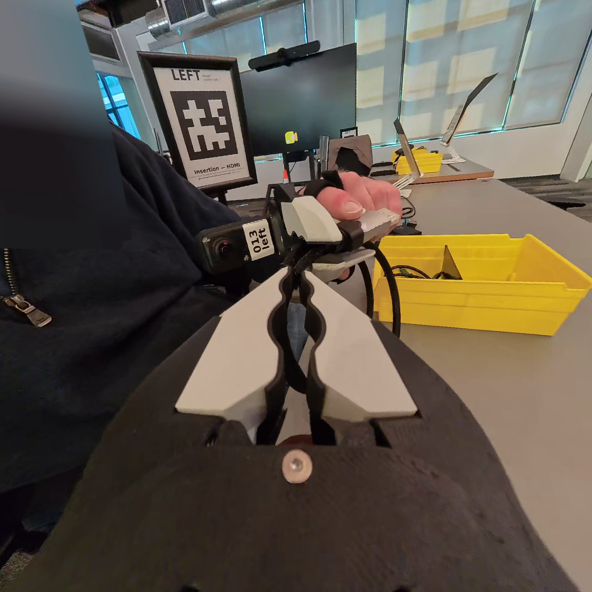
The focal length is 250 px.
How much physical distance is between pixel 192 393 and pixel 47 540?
3.3 cm

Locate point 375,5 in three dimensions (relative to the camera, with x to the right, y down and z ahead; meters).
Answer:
(1.141, -4.166, 3.556)

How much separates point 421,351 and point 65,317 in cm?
46.1

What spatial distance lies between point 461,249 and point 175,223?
56.8 centimetres

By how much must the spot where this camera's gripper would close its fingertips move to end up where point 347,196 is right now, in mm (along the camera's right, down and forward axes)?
(36, -55, 22)

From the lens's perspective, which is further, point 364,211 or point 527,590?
point 364,211

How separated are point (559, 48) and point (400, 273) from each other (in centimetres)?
529.7

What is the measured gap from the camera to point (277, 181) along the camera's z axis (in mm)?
4514

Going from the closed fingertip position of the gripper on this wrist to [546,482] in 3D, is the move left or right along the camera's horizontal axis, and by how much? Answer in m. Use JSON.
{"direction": "right", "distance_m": 0.245}

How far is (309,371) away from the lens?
78mm

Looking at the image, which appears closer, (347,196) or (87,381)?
(347,196)

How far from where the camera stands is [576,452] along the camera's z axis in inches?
10.30

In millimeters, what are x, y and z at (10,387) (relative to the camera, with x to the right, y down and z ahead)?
(-223, 72, 194)

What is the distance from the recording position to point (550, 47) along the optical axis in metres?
3.297

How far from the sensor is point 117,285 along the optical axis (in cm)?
27.0

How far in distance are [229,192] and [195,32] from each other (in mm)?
2444

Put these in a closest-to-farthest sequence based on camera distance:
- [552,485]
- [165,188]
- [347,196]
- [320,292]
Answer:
[320,292] < [347,196] < [552,485] < [165,188]

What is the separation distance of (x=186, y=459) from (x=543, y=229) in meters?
1.079

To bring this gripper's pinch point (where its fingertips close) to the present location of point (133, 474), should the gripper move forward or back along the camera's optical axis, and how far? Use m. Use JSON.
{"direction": "back", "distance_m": 0.101}

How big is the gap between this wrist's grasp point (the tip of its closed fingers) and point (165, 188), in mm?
301

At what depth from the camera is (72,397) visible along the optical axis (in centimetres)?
22.0

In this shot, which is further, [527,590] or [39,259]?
[39,259]

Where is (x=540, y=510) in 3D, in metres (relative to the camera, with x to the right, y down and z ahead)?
(0.223, 0.196, 0.226)

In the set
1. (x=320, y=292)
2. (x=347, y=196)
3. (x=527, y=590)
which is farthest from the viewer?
(x=347, y=196)

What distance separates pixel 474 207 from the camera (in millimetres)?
1046

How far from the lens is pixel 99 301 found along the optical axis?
25.7 cm

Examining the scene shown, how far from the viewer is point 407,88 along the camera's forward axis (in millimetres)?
3919
